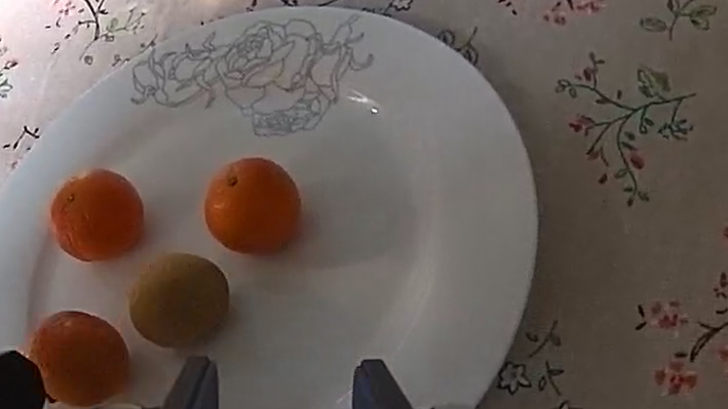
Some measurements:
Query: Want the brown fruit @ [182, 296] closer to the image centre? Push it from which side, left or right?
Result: Left.
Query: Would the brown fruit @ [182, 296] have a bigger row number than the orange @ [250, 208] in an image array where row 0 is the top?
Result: Yes.
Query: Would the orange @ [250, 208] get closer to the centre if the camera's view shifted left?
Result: Yes.
